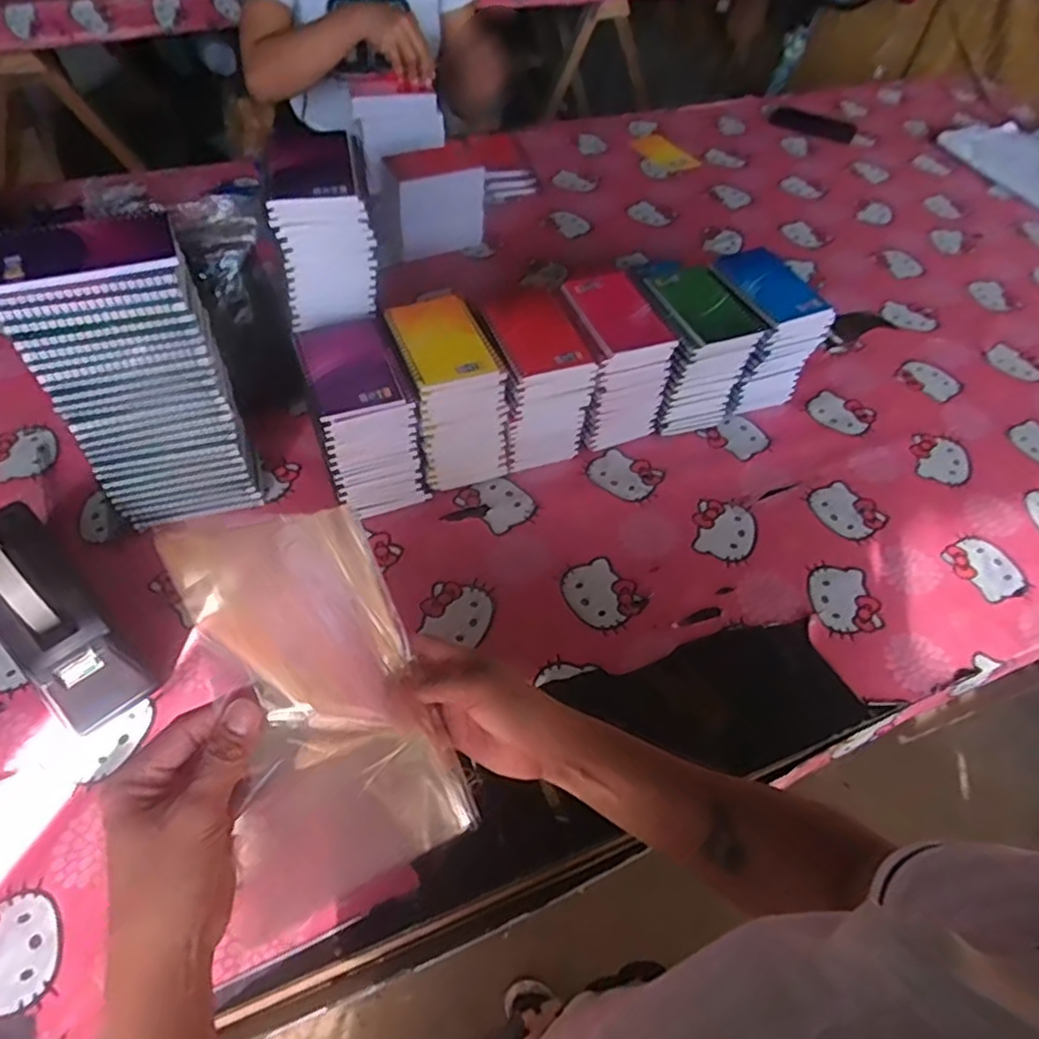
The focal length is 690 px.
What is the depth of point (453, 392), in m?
0.711
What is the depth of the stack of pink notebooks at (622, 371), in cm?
81.3
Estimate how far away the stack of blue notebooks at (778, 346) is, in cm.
86.4
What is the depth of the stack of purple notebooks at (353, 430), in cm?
72.2
